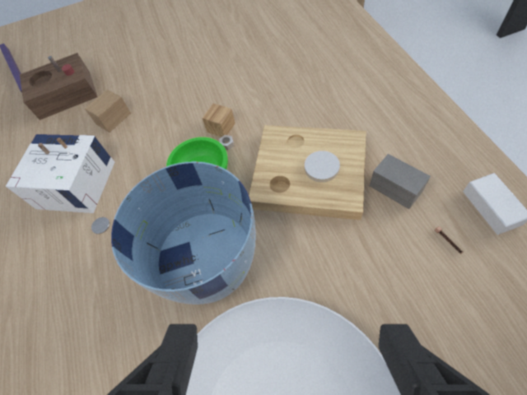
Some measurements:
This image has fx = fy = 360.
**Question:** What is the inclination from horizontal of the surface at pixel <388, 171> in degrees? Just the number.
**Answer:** 0

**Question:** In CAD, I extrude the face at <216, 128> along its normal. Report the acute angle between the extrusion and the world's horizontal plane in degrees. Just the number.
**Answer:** 0

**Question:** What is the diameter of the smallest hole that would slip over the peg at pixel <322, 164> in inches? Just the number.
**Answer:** 1.5

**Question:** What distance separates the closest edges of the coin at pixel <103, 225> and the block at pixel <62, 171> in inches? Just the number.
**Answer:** 0.4

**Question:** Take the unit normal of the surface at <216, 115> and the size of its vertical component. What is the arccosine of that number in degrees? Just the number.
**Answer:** 0

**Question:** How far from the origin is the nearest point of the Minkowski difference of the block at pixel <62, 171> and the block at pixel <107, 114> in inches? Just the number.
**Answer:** 1.9

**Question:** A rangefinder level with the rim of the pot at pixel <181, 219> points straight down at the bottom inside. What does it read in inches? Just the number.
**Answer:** 3.1

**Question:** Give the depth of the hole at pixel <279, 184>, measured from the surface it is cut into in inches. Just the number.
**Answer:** 0.5

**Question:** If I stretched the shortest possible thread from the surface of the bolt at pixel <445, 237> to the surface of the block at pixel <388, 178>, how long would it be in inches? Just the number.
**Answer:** 1.2

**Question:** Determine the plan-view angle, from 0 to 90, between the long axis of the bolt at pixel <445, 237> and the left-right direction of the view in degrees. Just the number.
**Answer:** 59

